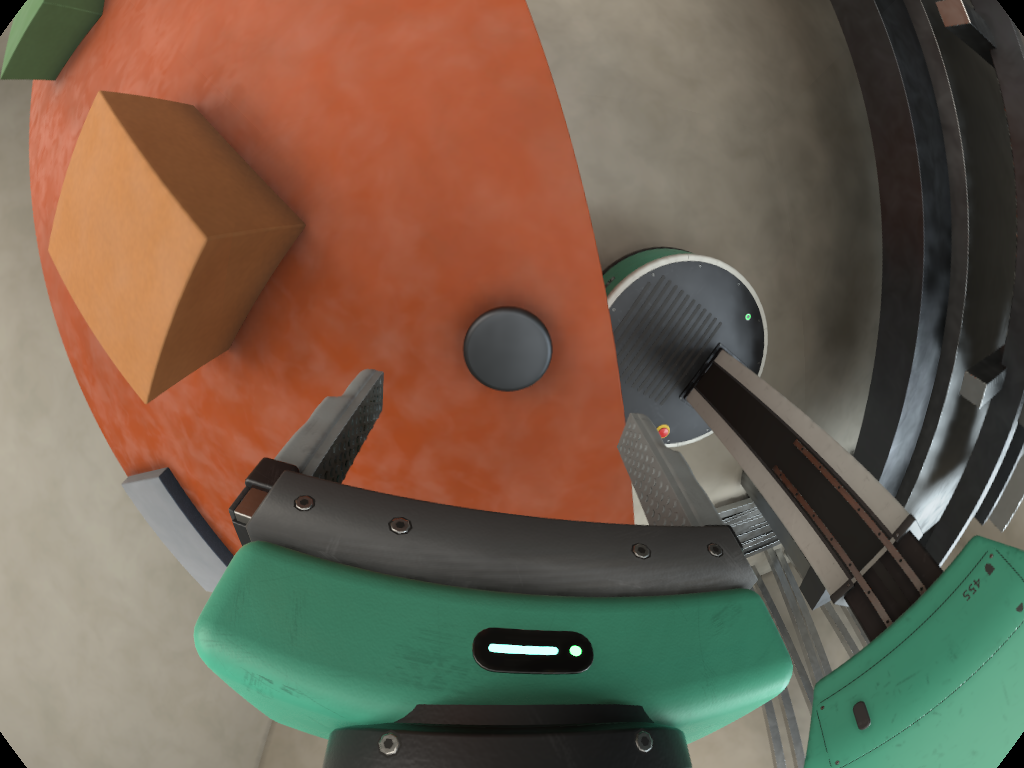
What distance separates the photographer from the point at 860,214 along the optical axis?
3.104 feet

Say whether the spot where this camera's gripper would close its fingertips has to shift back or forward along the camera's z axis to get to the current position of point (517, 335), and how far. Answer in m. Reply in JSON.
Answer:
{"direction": "forward", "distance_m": 0.059}

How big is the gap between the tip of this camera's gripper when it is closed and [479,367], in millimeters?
73

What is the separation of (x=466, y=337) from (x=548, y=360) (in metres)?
0.05

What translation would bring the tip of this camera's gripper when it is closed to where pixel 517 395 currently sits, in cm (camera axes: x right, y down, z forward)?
(0.6, -0.4, 10.0)

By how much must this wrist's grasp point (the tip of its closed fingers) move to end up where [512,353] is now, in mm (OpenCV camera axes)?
(3, -31, 63)

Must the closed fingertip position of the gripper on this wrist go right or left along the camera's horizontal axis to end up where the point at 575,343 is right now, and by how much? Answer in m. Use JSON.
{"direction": "right", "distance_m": 0.045}

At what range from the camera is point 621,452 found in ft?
0.55

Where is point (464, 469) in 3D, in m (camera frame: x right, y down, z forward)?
(-0.038, 0.069, 0.292)

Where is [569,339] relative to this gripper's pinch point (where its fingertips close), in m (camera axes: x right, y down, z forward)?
(0.041, -0.042, 0.083)

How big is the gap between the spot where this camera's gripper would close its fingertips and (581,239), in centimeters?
12.5

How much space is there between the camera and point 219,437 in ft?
0.93

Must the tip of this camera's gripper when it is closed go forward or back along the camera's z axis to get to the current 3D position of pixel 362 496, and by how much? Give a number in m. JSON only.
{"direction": "back", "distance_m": 0.093}

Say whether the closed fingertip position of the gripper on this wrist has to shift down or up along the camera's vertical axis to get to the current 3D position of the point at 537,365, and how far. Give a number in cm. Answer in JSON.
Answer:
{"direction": "up", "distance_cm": 2.4}

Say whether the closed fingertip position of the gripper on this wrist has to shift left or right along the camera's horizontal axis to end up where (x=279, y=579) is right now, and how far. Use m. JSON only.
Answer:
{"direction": "left", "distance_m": 0.036}

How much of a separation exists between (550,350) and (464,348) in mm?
53

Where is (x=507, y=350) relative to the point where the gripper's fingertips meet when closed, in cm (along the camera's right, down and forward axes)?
(0.0, -3.3, 6.3)

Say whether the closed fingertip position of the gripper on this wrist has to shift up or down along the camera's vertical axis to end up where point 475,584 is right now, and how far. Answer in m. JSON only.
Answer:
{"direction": "down", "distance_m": 0.023}

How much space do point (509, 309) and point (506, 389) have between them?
52 millimetres

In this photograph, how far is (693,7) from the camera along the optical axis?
679 mm
